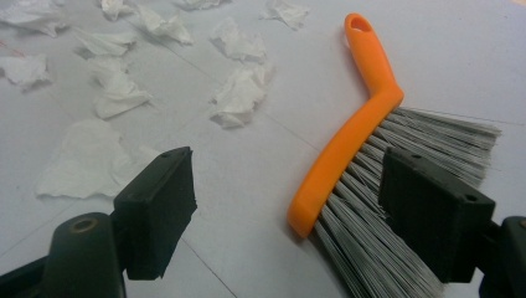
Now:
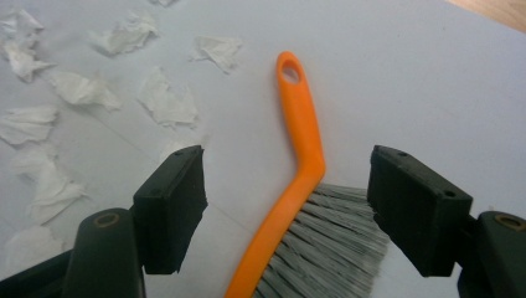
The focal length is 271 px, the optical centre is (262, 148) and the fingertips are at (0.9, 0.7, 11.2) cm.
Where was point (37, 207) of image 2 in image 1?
[105, 99]
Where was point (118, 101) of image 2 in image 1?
[191, 39]
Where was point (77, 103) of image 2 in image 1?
[155, 32]
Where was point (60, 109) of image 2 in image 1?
[137, 40]
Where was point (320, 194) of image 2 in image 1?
[399, 114]
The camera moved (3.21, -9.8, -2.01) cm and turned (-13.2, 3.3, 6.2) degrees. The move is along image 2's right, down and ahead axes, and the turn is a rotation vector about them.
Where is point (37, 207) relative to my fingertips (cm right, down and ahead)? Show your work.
Match in image 1: (105, 99)
Lens distortion: small
With the camera's turn undone = (105, 99) rotated by (13.2, -3.3, -6.2) degrees = (63, 48)
Shift in y = 48 - 207 = -159 px
Pixels from centre = 48 - 148 = -100 px
Depth = (focal length * move down - pixels from centre * move ahead) / shift = (271 * (-9.8) - (-100) * (-2.01)) / (-159) = (-2655.8 - 201) / (-159) = -2856.8 / (-159) = 18.0 cm
Right of the camera ≈ -15.1 cm
Down from the camera ≈ 4.0 cm
From the fingertips = (right, down, depth) - fingertips = (-15.1, 4.0, 18.0) - (0.9, 0.7, 11.2) = (-16.0, 3.3, 6.8) cm
Is that point where the fingertips would close? no
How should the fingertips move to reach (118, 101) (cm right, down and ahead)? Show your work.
Match in image 1: (191, 39)
Lens distortion: small
With the camera's turn undone = (191, 39) rotated by (13.2, -3.3, -6.2) degrees = (146, -35)
Shift in y = -35 - 101 = -136 px
Pixels from centre = -35 - 148 = -183 px
Depth = (focal length * move down - pixels from centre * move ahead) / shift = (271 * (-9.8) - (-183) * (-2.01)) / (-136) = (-2655.8 - 367.83) / (-136) = -3023.63 / (-136) = 22.2 cm
Right of the camera ≈ -11.9 cm
Down from the camera ≈ -3.9 cm
From the fingertips = (right, down, depth) - fingertips = (-11.9, -3.9, 22.2) - (0.9, 0.7, 11.2) = (-12.8, -4.6, 11.0) cm
Is that point where the fingertips would close? no
